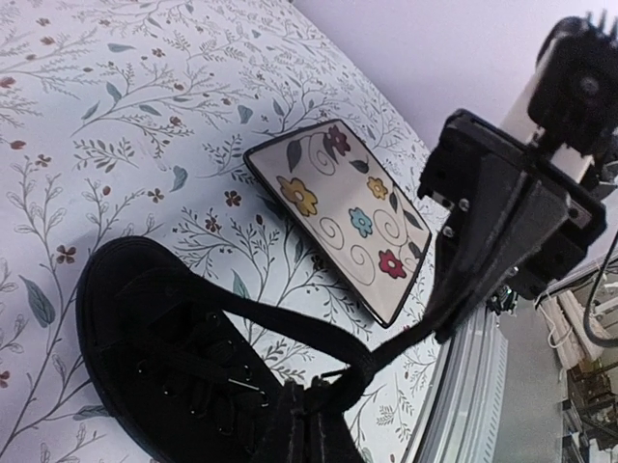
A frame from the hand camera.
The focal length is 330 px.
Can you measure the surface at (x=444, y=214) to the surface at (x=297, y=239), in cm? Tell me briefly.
Just about 36.4 cm.

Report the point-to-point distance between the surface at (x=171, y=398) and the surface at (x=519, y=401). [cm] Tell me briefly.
About 55.4 cm, straight-line.

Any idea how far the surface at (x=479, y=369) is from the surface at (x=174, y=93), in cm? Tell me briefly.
Looks like 50.5 cm.

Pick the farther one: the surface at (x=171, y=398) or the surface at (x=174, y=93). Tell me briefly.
The surface at (x=174, y=93) is farther.

